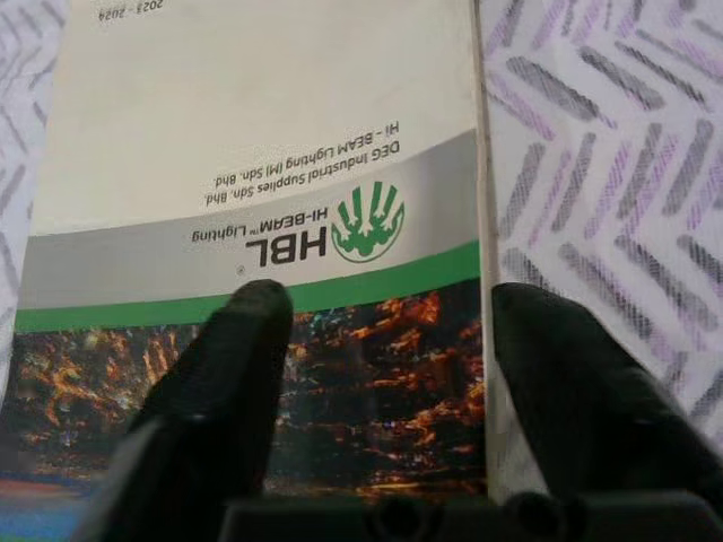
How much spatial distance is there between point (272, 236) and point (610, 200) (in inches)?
4.01

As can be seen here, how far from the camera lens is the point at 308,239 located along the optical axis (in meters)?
0.141

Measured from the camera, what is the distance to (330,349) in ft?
0.430

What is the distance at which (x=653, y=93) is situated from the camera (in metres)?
0.134

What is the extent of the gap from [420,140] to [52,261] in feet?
0.476

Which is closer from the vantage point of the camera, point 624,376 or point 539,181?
point 624,376

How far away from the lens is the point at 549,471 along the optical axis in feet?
0.253

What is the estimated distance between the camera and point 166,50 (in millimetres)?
186

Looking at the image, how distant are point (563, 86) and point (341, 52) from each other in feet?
0.245

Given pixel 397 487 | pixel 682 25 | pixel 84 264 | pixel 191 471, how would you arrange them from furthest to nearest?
pixel 84 264 → pixel 682 25 → pixel 397 487 → pixel 191 471

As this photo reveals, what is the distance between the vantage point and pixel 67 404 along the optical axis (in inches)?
6.16

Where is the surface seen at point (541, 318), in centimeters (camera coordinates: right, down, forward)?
(3.2, 0.9, 7.9)

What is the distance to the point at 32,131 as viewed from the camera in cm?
20.1

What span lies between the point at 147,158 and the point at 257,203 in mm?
54

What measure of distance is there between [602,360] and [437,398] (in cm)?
5.8

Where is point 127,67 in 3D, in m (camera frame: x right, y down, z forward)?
(-0.097, -0.083, 0.190)

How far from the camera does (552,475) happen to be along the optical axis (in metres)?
0.076

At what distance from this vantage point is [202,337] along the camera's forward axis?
72mm

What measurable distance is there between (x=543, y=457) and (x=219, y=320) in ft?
0.199

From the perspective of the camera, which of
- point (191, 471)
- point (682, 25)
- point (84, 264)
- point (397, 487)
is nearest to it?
point (191, 471)

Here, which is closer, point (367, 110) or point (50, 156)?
point (367, 110)

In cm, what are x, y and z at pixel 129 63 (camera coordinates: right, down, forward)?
(-9.6, -8.5, 19.0)

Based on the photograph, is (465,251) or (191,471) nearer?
(191,471)
